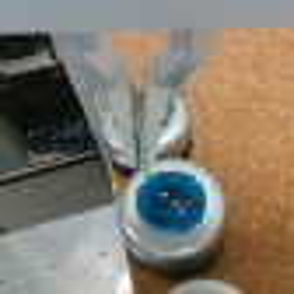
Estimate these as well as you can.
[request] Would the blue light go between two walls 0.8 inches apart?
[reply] No
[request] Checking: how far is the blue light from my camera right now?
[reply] 8.4 inches
